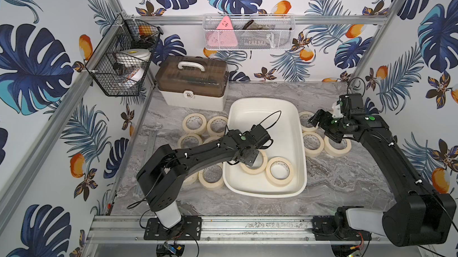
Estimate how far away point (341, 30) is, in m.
1.01
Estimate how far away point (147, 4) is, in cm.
91.0
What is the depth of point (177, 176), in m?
0.44
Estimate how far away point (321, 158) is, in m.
0.94
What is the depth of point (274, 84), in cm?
123.2
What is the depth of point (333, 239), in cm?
73.6
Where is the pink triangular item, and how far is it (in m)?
(224, 36), 0.886 m
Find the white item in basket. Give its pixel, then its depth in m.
(135, 61), 0.819 m
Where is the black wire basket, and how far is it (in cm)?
(118, 68), 95.1 cm
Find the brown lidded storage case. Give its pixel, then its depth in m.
(186, 82), 0.996 m
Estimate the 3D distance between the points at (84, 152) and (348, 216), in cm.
90.5
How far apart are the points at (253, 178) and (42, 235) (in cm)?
66.7
